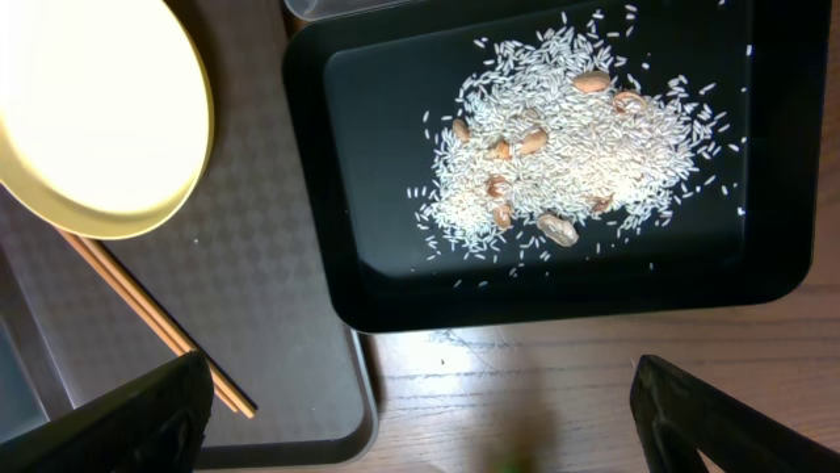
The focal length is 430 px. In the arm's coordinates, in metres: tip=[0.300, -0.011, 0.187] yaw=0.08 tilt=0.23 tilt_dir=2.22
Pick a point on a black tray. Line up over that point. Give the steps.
Black tray: at (377, 67)
Going straight down, the gripper lands at: (454, 218)
Offset right in the picture: about -0.052 m
Offset up in the picture: about 0.095 m
Picture right, in the arm's axes = (cos(yaw), sin(yaw)) = (cos(0.08), sin(0.08)) = (0.997, 0.080)
Picture up, in the arm's axes = (-sin(yaw), cos(yaw)) = (-0.080, 0.997)
Move = offset right * picture right + offset up * picture up = -0.052 * (0.997, 0.080) + 0.095 * (-0.080, 0.997) = (-0.059, 0.091) m
New position = tip + move = (0.300, -0.011) + (-0.059, 0.091) = (0.241, 0.080) m
Length of the move = sqrt((-0.059)^2 + 0.091^2) = 0.108 m
Already lined up (within 0.02 m)? 0.108 >= 0.02, so no
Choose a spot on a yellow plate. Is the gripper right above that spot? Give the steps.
Yellow plate: at (106, 103)
Going straight down, the gripper lands at: (454, 218)
Offset right in the picture: about -0.246 m
Offset up in the picture: about 0.075 m
Picture right, in the arm's axes = (cos(yaw), sin(yaw)) = (cos(0.08), sin(0.08)) = (0.997, 0.080)
Picture up, in the arm's axes = (-sin(yaw), cos(yaw)) = (-0.080, 0.997)
Move = offset right * picture right + offset up * picture up = -0.246 * (0.997, 0.080) + 0.075 * (-0.080, 0.997) = (-0.251, 0.055) m
New position = tip + move = (0.300, -0.011) + (-0.251, 0.055) = (0.049, 0.044) m
Length of the move = sqrt((-0.251)^2 + 0.055^2) = 0.257 m
Lined up (within 0.02 m)? 0.257 >= 0.02, so no
